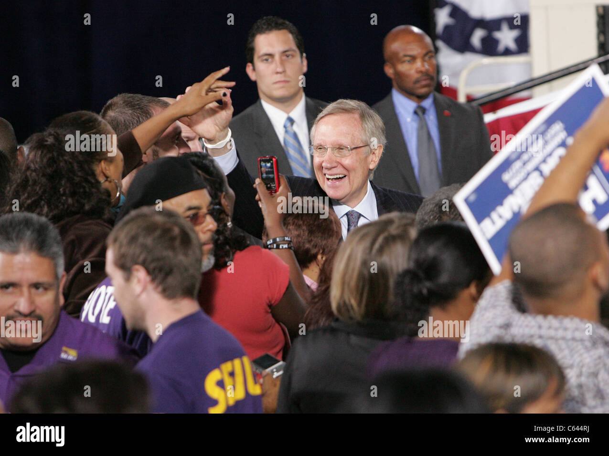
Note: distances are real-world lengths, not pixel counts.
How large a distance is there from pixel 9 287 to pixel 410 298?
1.09 metres

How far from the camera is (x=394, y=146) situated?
180 inches

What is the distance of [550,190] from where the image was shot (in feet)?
6.59

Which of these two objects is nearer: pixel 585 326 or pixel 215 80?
pixel 585 326

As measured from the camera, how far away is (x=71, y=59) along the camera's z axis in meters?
5.95

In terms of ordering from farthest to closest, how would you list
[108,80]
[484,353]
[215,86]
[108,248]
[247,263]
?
[108,80] > [215,86] > [247,263] > [108,248] > [484,353]

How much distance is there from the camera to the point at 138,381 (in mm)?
1503

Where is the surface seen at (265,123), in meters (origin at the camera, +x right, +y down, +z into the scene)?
(-0.20, -0.54, 4.50)

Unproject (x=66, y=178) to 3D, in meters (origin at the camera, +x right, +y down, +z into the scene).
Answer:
(-0.80, -0.17, 2.92)

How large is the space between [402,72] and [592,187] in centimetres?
272

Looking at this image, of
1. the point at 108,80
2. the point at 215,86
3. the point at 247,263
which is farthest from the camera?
the point at 108,80

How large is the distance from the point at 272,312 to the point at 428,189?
1.96 meters

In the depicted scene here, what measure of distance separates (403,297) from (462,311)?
154mm

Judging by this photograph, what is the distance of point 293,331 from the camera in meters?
2.89

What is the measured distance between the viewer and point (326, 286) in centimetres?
261

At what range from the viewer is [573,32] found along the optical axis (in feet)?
22.1

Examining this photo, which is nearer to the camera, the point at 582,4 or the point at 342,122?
the point at 342,122

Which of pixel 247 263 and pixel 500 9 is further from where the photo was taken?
pixel 500 9

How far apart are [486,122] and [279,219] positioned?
2.88 meters

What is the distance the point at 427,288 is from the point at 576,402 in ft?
1.53

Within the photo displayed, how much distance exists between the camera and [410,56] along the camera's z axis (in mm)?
4868

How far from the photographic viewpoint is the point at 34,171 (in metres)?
2.96

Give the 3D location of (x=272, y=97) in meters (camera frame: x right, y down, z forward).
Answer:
(-0.17, -0.70, 4.61)
